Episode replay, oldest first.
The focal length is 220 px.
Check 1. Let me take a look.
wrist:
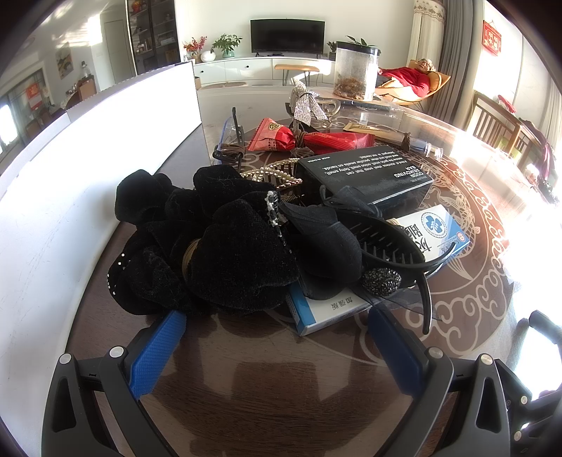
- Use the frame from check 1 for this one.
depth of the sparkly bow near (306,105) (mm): 200
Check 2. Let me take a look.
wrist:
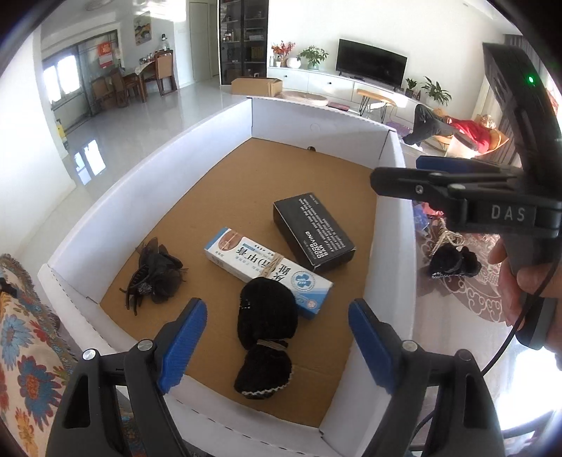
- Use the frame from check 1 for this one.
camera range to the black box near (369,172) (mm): 135
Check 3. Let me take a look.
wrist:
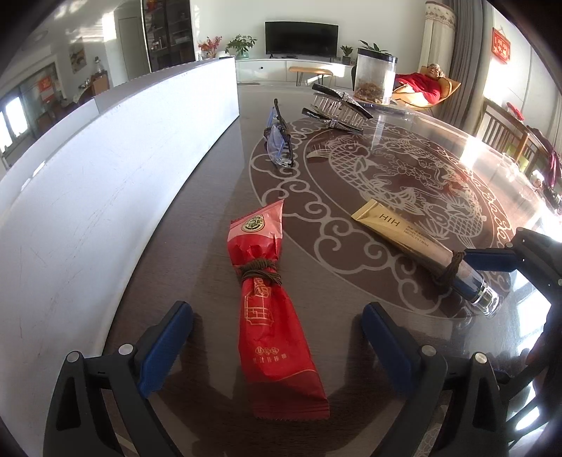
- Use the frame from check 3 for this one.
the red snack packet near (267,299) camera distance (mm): 100
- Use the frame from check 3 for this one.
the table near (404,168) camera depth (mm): 209
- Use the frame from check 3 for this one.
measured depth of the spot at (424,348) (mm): 63
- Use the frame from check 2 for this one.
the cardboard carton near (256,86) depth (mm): 2235
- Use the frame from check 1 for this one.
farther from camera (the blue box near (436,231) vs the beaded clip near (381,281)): blue box
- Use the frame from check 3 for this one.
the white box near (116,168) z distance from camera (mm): 99
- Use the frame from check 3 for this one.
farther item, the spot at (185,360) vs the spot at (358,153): spot at (358,153)
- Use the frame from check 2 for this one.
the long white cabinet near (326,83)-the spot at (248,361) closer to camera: spot at (248,361)
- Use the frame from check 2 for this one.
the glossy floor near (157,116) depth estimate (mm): 2169
